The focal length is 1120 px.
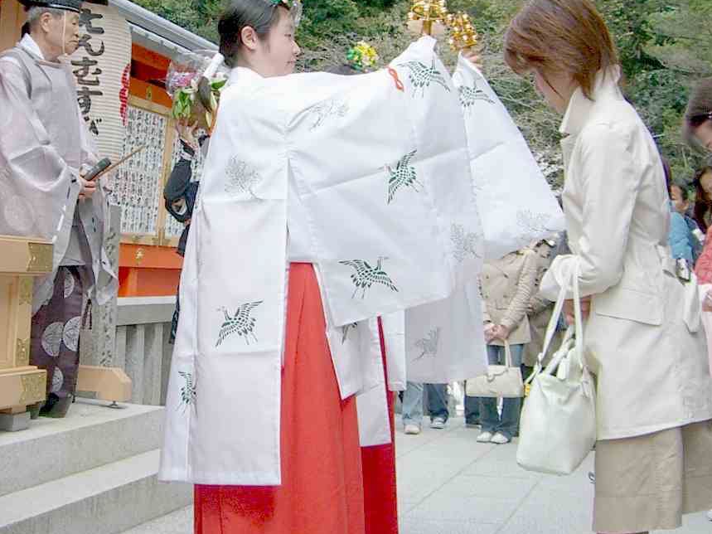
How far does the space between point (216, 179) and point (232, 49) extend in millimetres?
561

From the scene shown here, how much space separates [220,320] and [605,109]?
137 centimetres

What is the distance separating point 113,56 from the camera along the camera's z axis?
27.2 feet

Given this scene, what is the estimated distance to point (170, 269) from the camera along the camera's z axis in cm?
1319

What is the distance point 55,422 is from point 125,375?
0.67m

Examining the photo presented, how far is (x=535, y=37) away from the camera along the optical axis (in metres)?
3.08

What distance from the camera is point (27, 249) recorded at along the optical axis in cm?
487

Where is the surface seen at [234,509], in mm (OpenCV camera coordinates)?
(-380, 754, 3535)

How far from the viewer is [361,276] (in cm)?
362

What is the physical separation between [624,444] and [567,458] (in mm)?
198

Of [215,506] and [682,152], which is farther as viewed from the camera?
[682,152]

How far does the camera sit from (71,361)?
17.7ft

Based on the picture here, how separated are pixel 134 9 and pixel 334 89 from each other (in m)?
5.93

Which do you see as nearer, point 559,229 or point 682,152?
point 559,229

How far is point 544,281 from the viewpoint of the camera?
3.09 meters

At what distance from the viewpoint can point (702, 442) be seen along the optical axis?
9.92 feet

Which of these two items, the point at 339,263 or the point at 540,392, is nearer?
the point at 540,392

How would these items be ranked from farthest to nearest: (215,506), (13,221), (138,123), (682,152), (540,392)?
(682,152)
(138,123)
(13,221)
(215,506)
(540,392)

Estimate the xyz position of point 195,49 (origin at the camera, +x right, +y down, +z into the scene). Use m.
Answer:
(-1.62, -2.19, 11.06)

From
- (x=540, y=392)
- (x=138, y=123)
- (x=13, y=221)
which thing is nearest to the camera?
(x=540, y=392)

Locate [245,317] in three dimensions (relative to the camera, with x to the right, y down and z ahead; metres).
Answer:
(-0.35, 0.16, 3.56)

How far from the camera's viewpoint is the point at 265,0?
402cm

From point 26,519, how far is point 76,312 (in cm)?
141
